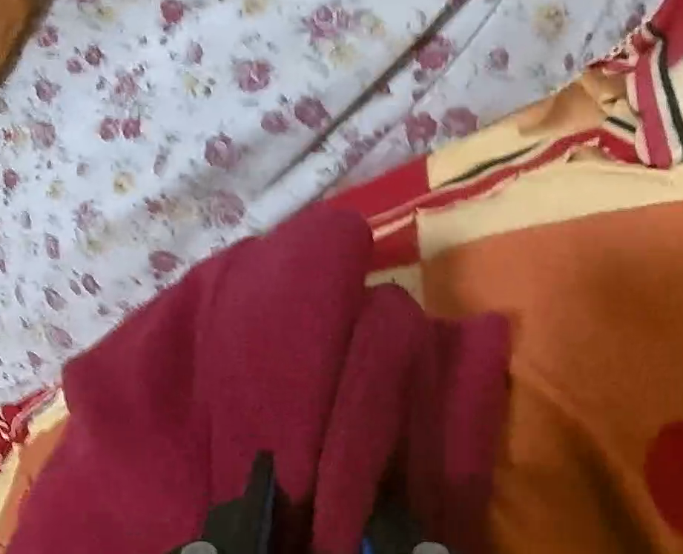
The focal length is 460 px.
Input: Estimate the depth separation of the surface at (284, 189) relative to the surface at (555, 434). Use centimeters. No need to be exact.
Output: The surface at (284, 189) is 20 cm farther back.
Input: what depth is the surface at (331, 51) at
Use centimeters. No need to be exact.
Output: Looks like 27 cm.
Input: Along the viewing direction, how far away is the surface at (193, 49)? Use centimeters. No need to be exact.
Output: 30 cm from the camera.
